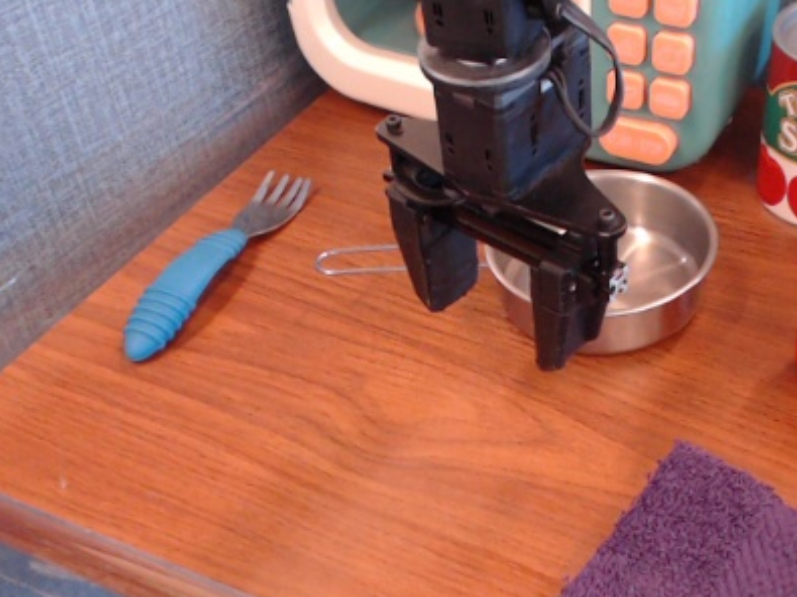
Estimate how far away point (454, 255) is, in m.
0.444
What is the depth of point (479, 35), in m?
0.350
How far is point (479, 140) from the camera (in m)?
0.375
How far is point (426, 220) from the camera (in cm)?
42.2
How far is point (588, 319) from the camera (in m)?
0.428
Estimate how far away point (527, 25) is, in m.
0.355
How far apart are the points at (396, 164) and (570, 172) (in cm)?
6.8
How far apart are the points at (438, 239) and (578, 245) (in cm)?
6.8
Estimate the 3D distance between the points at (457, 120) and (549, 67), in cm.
3.2
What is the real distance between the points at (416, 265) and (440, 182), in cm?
3.1
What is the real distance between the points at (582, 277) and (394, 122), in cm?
8.8
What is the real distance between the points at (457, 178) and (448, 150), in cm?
1.0
